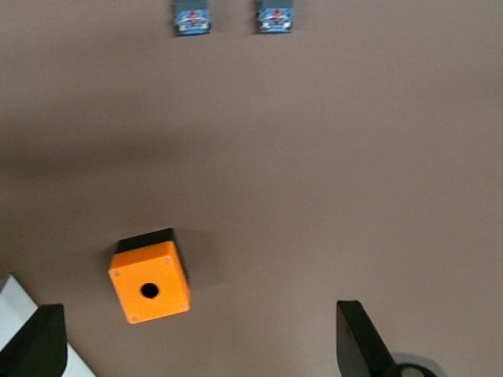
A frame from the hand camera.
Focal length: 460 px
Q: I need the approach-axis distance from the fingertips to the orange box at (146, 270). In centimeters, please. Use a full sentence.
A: The fingertips would draw level with the orange box at (146, 270) after a forward move of 34.1 cm.
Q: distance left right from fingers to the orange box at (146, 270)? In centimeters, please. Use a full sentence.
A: The TCP must translate sideways to align with the orange box at (146, 270), by 8.2 cm left.
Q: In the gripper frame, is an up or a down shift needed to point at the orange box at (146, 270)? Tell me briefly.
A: Shift down.
